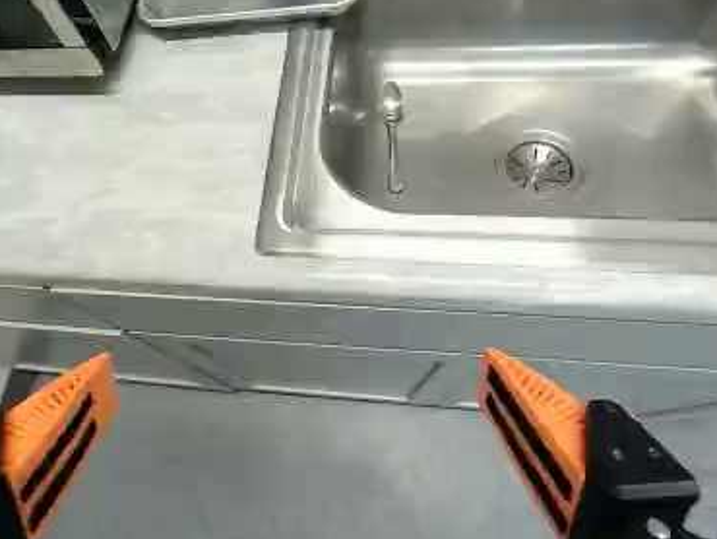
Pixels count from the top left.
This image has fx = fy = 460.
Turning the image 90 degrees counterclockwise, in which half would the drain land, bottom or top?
Top
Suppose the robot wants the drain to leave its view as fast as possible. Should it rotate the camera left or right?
Left
